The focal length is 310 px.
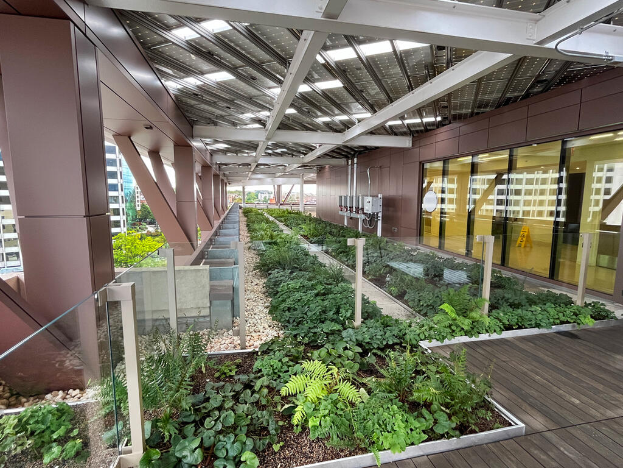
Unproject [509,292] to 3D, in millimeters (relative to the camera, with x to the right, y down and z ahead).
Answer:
(2981, 875, 4648)

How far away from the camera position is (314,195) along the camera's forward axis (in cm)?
6178

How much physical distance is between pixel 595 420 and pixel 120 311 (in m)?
3.62

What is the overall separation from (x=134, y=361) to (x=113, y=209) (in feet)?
44.4

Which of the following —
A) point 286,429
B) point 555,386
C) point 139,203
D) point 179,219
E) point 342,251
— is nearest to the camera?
point 286,429

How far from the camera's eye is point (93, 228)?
262 centimetres

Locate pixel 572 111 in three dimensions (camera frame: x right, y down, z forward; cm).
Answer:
(472, -221, 558)

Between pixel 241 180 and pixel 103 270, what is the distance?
31.3m

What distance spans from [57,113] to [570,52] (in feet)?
16.5

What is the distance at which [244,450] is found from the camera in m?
2.04

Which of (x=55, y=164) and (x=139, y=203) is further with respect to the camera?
(x=139, y=203)

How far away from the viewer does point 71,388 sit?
1.49 m

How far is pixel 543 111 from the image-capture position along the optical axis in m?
6.09

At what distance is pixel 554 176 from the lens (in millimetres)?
6227

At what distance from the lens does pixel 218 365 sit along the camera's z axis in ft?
10.2

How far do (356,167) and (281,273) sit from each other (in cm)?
1119

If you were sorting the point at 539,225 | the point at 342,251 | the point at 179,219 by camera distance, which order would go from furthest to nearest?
the point at 179,219 > the point at 539,225 > the point at 342,251

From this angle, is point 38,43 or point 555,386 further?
point 555,386

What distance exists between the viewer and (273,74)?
4.98 metres

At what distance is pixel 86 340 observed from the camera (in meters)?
1.49

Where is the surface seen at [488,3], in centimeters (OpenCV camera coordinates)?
(192, -250, 335)

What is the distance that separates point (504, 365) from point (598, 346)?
1464mm

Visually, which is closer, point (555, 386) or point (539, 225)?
point (555, 386)
